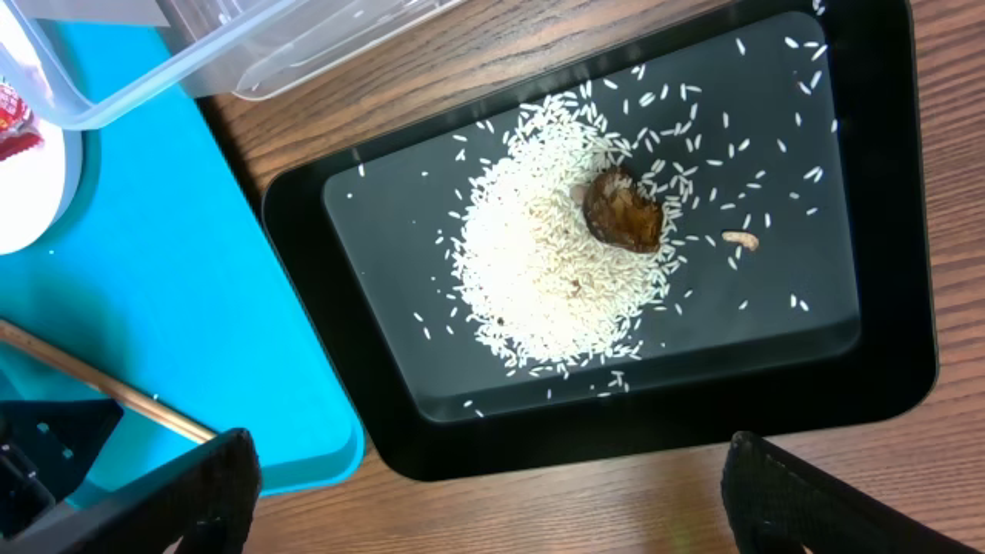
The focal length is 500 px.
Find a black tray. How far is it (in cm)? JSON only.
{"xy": [839, 371], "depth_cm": 24.7}
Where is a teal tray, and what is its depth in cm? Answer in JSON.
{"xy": [148, 285], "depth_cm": 32.2}
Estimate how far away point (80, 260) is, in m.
0.325
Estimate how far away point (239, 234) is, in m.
0.295
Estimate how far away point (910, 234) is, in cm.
19.7
